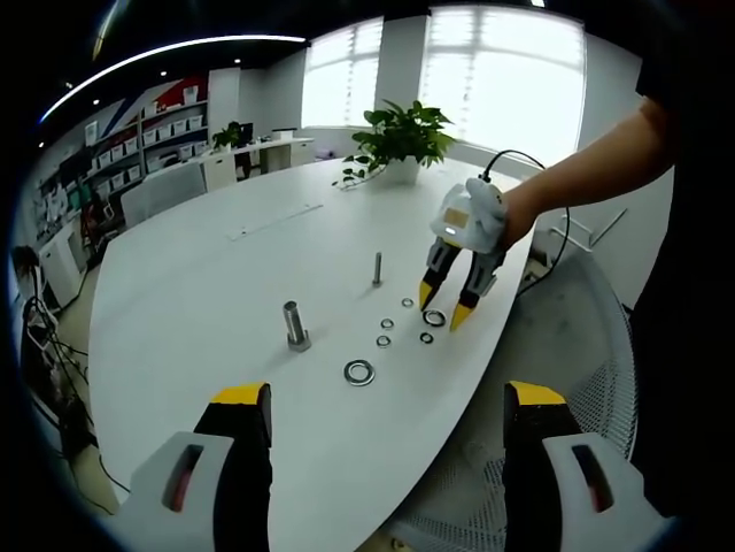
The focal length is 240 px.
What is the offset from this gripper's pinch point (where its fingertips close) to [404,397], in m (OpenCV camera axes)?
(0.022, 0.071, 0.133)

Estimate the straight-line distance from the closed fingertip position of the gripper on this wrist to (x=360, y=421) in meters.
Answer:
0.140

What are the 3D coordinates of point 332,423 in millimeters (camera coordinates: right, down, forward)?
(-51, 147, 216)

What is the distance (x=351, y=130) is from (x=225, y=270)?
10.875ft

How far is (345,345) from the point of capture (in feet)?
0.986

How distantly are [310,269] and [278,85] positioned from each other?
4904 mm

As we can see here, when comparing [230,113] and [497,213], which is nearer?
[497,213]

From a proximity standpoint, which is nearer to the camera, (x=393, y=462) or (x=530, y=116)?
(x=393, y=462)

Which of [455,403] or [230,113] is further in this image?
[230,113]

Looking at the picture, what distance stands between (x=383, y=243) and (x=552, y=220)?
2.123 metres

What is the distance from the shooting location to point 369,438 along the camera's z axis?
0.207 metres

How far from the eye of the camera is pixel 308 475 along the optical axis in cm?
16.7

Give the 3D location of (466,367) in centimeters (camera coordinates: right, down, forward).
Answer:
(10.8, 11.0, 28.4)

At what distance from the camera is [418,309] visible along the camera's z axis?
363mm

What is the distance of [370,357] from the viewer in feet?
0.953

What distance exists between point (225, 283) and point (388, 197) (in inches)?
23.36

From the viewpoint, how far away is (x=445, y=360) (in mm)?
292

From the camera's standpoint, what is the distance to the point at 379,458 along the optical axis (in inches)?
7.50

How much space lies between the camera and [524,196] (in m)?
0.258

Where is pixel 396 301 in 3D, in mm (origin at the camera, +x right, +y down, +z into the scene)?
(23, 32, 374)

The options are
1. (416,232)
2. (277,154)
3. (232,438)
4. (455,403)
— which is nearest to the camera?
(232,438)

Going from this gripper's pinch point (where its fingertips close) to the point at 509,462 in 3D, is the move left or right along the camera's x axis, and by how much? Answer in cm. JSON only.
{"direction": "right", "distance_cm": 4.7}

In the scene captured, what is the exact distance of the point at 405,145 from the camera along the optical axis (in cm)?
82.0

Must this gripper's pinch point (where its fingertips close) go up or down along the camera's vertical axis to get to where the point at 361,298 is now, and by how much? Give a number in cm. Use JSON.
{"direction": "up", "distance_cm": 3.2}

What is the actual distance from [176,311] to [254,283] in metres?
0.159

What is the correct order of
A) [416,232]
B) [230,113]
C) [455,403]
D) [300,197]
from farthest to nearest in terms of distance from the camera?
[230,113] → [300,197] → [416,232] → [455,403]

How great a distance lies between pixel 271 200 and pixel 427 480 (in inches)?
32.44
